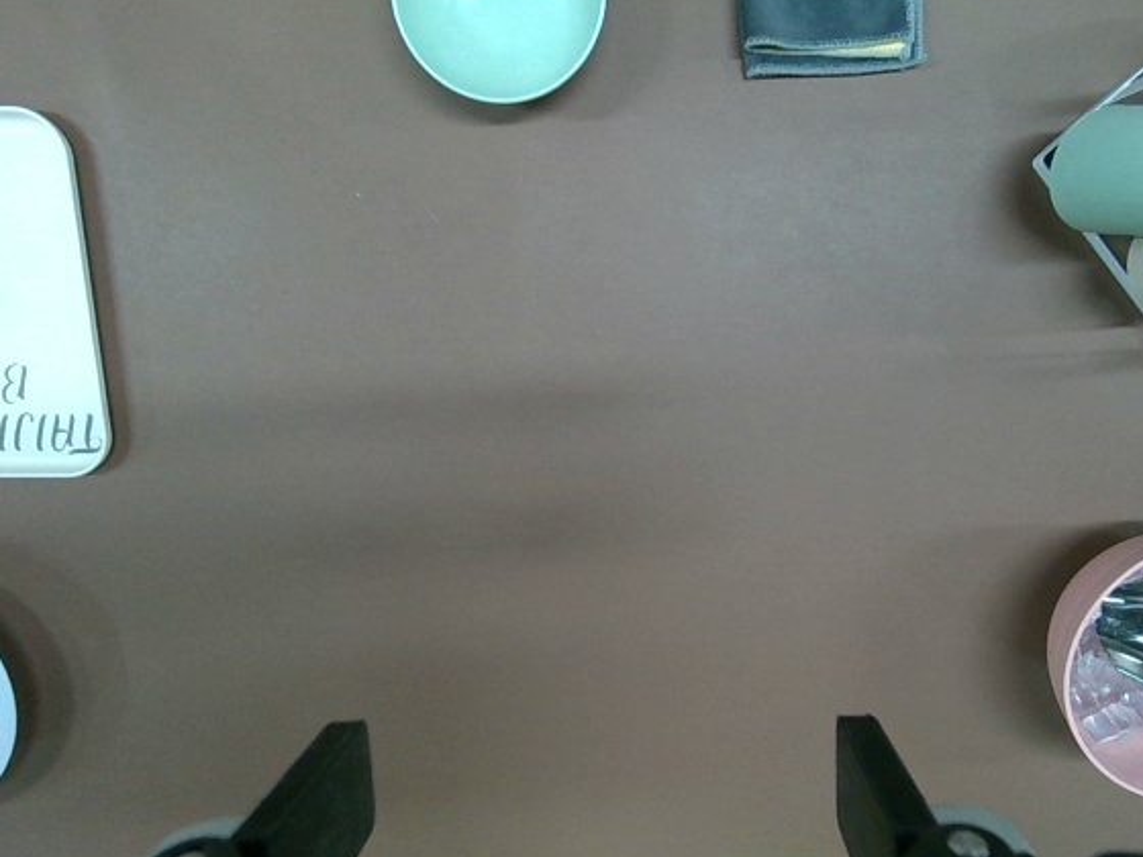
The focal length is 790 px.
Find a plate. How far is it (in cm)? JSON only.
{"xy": [52, 372], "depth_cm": 59.1}
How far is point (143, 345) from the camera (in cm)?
59.0
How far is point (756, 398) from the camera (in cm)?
59.1
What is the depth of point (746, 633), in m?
0.63
